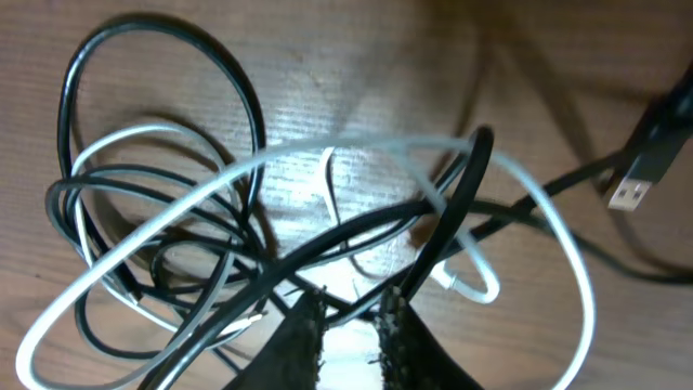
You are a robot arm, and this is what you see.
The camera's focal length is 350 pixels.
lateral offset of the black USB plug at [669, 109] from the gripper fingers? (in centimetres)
11.6 cm to the right

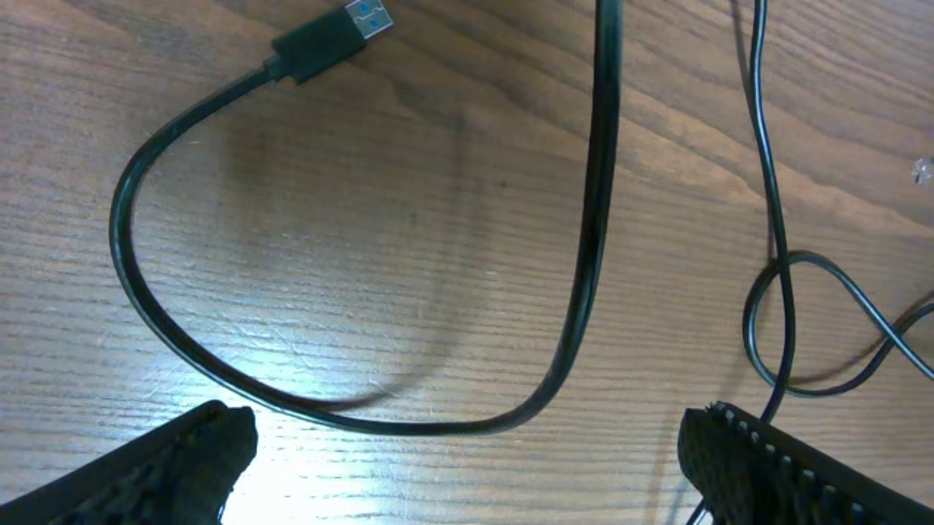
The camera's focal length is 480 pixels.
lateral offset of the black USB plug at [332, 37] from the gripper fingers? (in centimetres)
4.6 cm to the left

